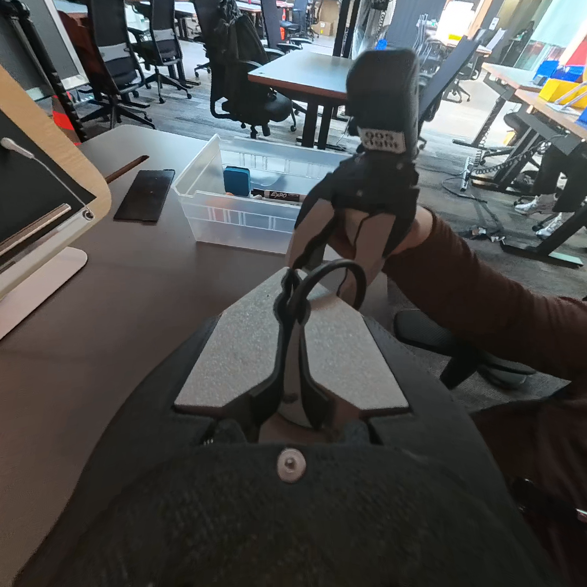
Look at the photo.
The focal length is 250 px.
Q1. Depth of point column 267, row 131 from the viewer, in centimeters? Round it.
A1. Its depth is about 203 cm.

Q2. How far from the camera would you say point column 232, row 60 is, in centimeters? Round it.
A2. Estimated at 158 cm.

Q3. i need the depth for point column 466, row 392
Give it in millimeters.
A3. The camera is 1115 mm from point column 466, row 392.

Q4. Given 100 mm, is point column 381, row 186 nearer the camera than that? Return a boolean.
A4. false

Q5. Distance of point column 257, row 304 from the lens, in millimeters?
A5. Estimated at 102 mm.

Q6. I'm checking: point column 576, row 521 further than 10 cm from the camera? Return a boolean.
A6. true

